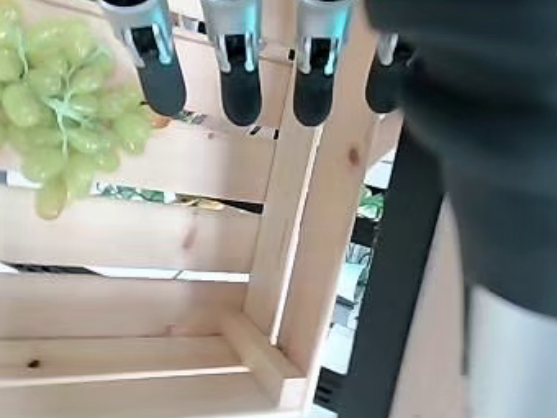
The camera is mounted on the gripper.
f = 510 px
**Could you figure out which of pixel (156, 346) and pixel (420, 417) is farther away?
(A) pixel (156, 346)
(B) pixel (420, 417)**
(A)

**How far from the camera would you say pixel (86, 238) is?
(A) 62.5 cm
(B) 121.1 cm
(C) 235.0 cm
(D) 32.2 cm**
(D)

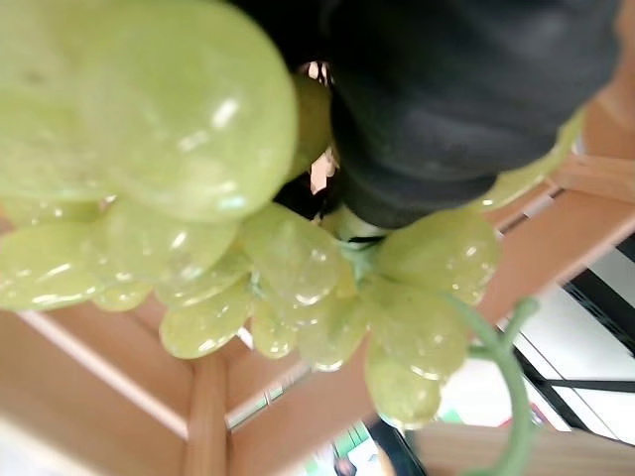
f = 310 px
**Could you figure out which of pixel (19, 391) and pixel (482, 337) is farther away?
(A) pixel (482, 337)
(B) pixel (19, 391)**
(B)

**How far from the camera would you say pixel (198, 349) is?
(A) 17.3 cm
(B) 11.0 cm**
(B)

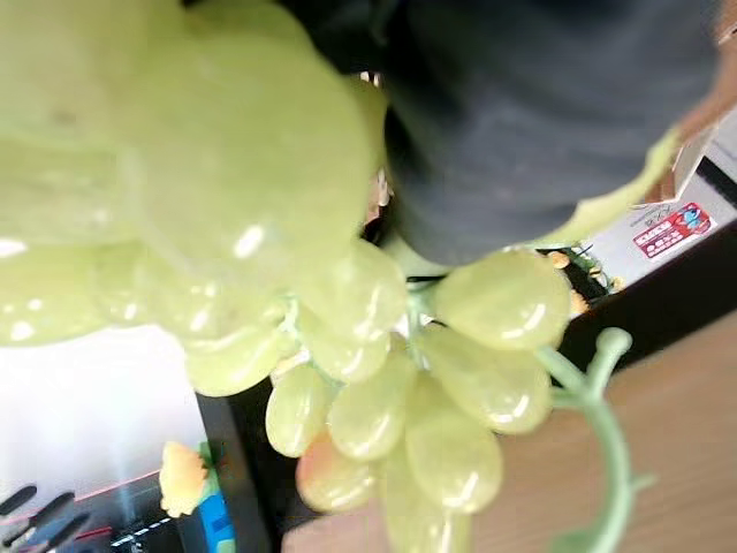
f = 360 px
**Could you figure out which of pixel (441, 32) and pixel (545, 402) is farther away?
(A) pixel (545, 402)
(B) pixel (441, 32)**
(A)

**How far from the camera would you say pixel (141, 320) is?
(A) 7.6 cm
(B) 15.9 cm
(C) 5.2 cm
(D) 11.0 cm**
(A)

